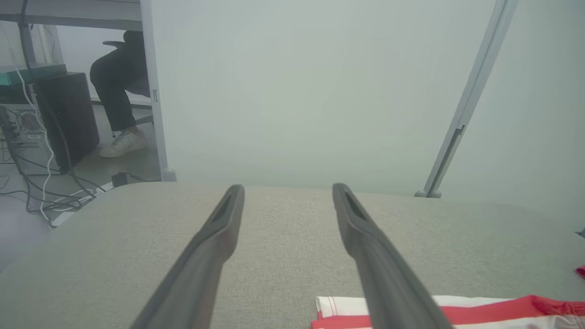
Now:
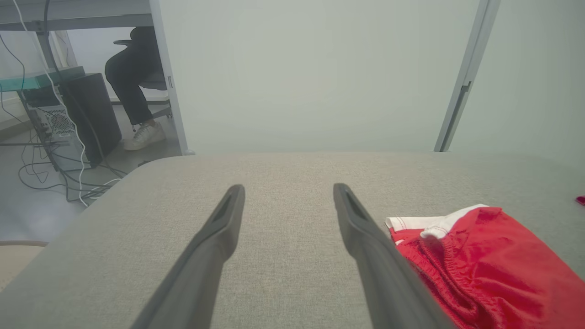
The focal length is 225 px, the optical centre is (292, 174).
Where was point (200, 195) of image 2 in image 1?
[168, 246]
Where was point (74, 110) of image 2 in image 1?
[47, 112]
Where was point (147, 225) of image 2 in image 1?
[97, 288]
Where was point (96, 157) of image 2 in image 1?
[65, 165]
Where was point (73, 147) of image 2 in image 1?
[42, 150]
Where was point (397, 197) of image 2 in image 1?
hidden
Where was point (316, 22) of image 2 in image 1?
[317, 52]
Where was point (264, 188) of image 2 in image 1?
[246, 241]
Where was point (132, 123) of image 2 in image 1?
[113, 129]
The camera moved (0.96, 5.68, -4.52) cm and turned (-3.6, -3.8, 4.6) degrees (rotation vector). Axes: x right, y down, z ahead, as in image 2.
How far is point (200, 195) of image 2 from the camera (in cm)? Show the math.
Match in image 1: (168, 246)
Lens distortion: small
Without the rotation = (168, 246) rotated by (3.6, 3.8, -4.6) degrees = (194, 237)
Disparity in y = 237 - 195 = 42 px
Pixels from centre = 237 - 174 = 63 px
Depth = (focal length × move down - pixels from centre × move ahead) / disparity = (225 × 5.68 - 63 × (-4.52)) / 42 = (1278 - (-284.76)) / 42 = 1562.76 / 42 = 37.2 cm
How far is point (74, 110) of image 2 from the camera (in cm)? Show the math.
Match in image 1: (47, 112)
Lens distortion: too large to triangulate
Depth by eye ≈ 100.3 cm
